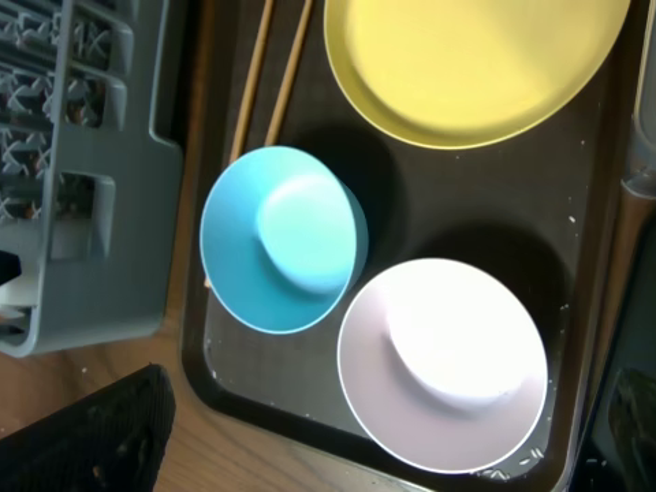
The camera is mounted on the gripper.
Aligning the claw with the yellow plate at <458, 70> in the tool frame takes 4.5cm right and 5.5cm up.
The light blue bowl at <284, 231> lies roughly 25.3cm from the fingertips.
The horizontal offset in the image from the tool tip to the white bowl at <442, 361> is 3.6cm right.
The axial distance from the jaws to the white bowl at <442, 361> is 15.8cm.
Moving straight along its axis, the tool tip reaches the level of the yellow plate after 23.1cm.
